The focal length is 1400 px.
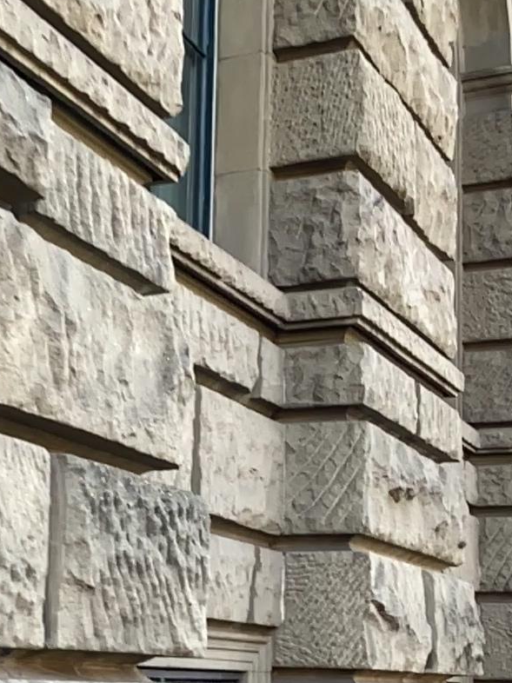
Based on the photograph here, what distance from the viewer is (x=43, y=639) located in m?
2.96

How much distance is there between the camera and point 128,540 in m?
3.34

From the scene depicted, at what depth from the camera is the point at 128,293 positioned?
12.0 ft

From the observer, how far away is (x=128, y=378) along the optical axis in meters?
3.60
